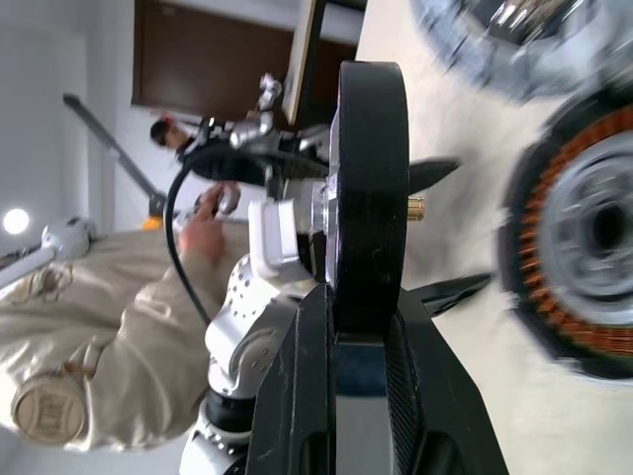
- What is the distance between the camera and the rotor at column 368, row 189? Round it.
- 7 cm
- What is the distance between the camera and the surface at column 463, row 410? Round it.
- 6 cm
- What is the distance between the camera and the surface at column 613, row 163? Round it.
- 12 cm
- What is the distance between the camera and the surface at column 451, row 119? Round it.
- 27 cm
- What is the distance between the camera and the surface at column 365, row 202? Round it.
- 7 cm
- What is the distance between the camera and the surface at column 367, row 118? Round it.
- 8 cm
